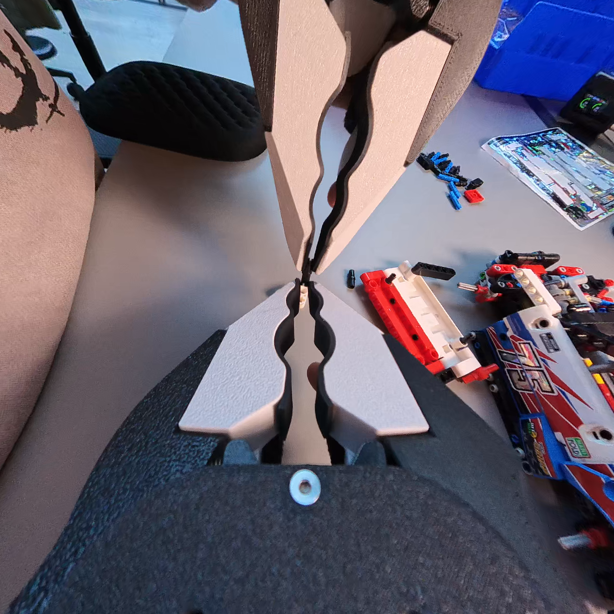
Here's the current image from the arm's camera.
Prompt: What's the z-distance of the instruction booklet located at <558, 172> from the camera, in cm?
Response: 33.8 centimetres

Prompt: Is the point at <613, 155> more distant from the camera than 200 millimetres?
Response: Yes

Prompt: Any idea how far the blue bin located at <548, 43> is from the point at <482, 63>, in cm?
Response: 8.4 centimetres

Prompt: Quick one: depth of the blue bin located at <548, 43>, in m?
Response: 0.391 metres

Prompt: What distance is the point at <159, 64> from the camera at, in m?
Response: 0.284 metres

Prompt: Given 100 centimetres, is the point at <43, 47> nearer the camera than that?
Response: No

